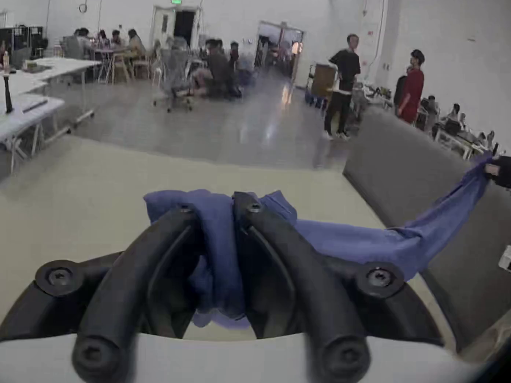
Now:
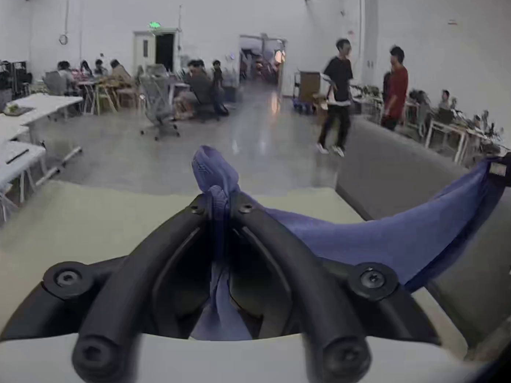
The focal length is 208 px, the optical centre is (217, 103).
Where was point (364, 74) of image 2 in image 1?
[379, 75]
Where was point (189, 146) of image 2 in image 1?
[200, 120]
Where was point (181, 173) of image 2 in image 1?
[192, 145]
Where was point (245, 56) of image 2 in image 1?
[262, 43]
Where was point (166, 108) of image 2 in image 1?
[182, 81]
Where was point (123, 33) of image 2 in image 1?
[143, 6]
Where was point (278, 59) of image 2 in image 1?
[294, 50]
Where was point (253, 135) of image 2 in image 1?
[264, 119]
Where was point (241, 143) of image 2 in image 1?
[252, 125]
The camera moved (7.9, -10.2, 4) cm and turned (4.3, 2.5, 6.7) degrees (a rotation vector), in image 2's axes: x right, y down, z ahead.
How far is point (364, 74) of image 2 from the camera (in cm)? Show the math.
In image 1: (379, 75)
Lens distortion: too large to triangulate
Depth by eye: about 610.2 cm
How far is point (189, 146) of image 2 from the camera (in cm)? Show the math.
In image 1: (200, 120)
Lens distortion: small
Corrected for the turn = (200, 120) rotated by (-4.3, -2.5, -6.7) degrees = (194, 138)
Shift in y = 138 - 146 = -8 px, too small to triangulate
Depth by eye: about 303.1 cm
